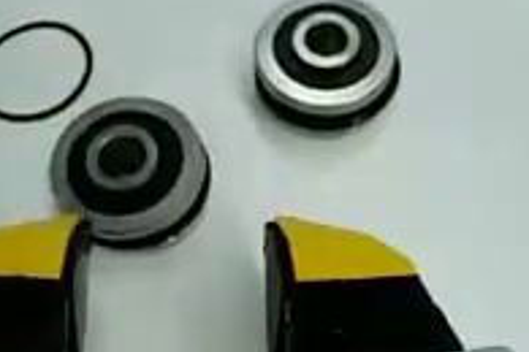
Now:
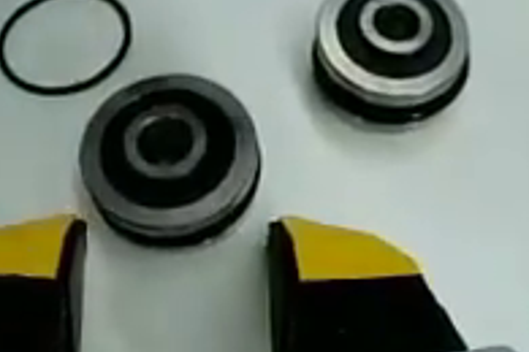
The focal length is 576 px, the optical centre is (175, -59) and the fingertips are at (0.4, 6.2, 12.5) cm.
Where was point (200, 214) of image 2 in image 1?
[155, 219]
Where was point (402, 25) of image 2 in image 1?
[332, 41]
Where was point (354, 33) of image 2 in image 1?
[288, 52]
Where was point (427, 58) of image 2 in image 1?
[356, 69]
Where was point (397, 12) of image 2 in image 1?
[327, 29]
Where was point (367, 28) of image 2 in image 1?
[299, 46]
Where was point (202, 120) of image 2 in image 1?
[153, 137]
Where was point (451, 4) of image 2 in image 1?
[378, 17]
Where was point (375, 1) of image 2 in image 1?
[307, 20]
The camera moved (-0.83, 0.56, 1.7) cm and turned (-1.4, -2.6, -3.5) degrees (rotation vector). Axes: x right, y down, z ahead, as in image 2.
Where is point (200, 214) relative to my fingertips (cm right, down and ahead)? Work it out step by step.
Same point in image 1: (155, 219)
Lens distortion: too large to triangulate
Depth by eye: about 11.5 cm
Right of the camera: about 0.5 cm
Down from the camera: about 5.9 cm
Offset = (right, down, depth) - fingertips = (0.5, 5.9, 11.5) - (0.4, 6.2, 12.5) = (0.1, -0.3, -1.0) cm
Would the fingertips close on that exact spot? yes
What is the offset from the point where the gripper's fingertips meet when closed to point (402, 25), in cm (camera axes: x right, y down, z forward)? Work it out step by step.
Same point in image 1: (332, 41)
Lens distortion: too large to triangulate
Depth by eye: about 14.2 cm
Right of the camera: about 6.0 cm
Down from the camera: about 2.2 cm
Offset = (right, down, depth) - fingertips = (6.0, 2.2, 14.2) - (0.4, 6.2, 12.5) = (5.6, -4.0, 1.7) cm
Would the fingertips close on that exact spot? no
